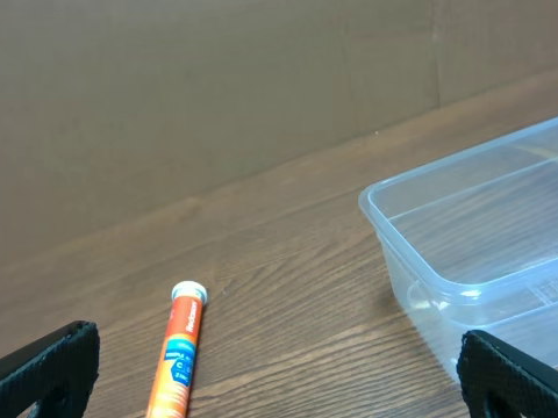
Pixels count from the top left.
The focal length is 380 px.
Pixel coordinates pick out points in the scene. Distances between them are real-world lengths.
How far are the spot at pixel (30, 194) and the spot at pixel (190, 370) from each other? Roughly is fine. The actual distance between the spot at pixel (30, 194) and the spot at pixel (190, 370) is close to 441 mm.
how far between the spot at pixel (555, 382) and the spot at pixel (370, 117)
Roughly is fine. Measured in 3D, the distance from the spot at pixel (555, 382) to the spot at pixel (370, 117) is 595 mm.
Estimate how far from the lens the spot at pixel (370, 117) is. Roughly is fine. Looking through the camera, the spot at pixel (370, 117) is about 623 mm away.
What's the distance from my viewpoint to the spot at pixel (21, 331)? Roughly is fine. The z-distance from the camera to the spot at pixel (21, 331) is 434 mm.
